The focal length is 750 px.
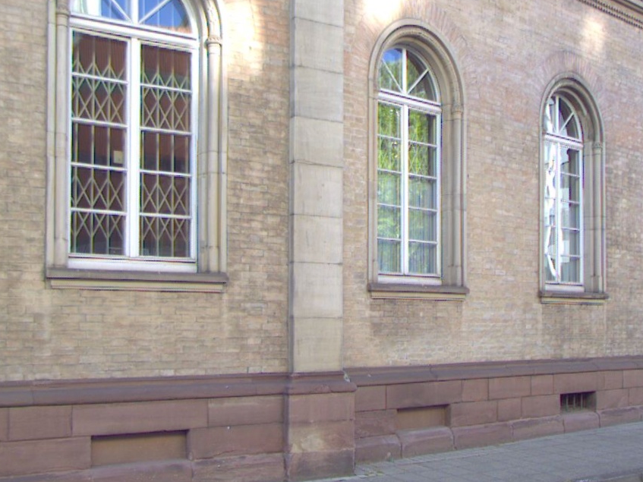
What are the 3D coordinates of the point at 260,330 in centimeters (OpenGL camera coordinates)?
(-56, -79, -678)

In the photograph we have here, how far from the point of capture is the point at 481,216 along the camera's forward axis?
915 centimetres

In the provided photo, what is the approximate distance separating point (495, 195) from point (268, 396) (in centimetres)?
421

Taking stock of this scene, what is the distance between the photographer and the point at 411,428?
8089 millimetres

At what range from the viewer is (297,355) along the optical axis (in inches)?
270

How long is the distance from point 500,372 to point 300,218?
3600 mm

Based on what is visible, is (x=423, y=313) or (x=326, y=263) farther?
(x=423, y=313)

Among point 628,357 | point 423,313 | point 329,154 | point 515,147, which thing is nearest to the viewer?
point 329,154

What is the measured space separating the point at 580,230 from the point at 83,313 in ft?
24.4

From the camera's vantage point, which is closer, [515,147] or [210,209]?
[210,209]

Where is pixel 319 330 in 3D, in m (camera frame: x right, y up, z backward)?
(-0.01, -0.82, -7.00)

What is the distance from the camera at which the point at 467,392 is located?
8680 mm

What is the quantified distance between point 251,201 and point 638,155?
723cm

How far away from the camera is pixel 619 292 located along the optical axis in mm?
11072

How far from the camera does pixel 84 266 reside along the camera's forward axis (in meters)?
6.07

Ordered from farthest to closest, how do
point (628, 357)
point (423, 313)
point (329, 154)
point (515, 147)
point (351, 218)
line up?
point (628, 357) → point (515, 147) → point (423, 313) → point (351, 218) → point (329, 154)

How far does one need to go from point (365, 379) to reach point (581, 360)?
410cm

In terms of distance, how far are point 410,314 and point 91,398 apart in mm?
3714

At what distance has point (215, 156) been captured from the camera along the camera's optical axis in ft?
21.9

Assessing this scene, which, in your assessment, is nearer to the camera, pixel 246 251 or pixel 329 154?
pixel 246 251

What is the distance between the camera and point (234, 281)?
6.70m

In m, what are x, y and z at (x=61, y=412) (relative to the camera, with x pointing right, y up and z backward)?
(-2.06, -1.30, -5.76)

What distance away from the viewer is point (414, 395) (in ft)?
26.5
